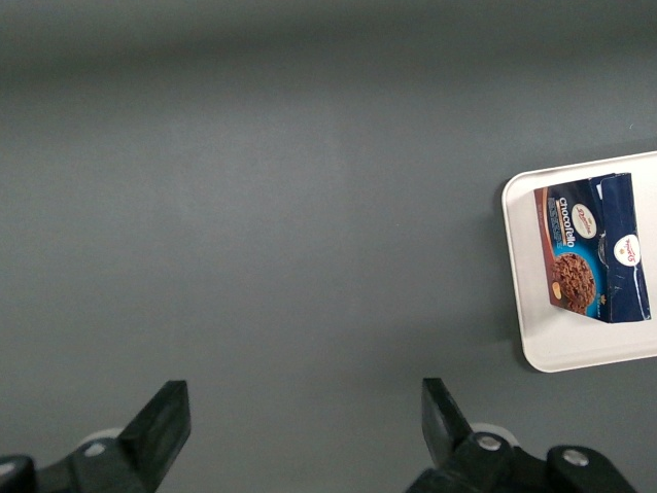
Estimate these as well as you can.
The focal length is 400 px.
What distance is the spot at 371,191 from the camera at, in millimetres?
457 millimetres
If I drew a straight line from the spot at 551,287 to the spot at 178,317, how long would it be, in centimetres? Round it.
44 centimetres
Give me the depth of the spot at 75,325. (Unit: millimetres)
475 millimetres
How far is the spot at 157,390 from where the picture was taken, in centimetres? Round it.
48 centimetres
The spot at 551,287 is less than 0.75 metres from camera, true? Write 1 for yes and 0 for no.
1
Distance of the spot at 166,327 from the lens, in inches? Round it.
19 inches
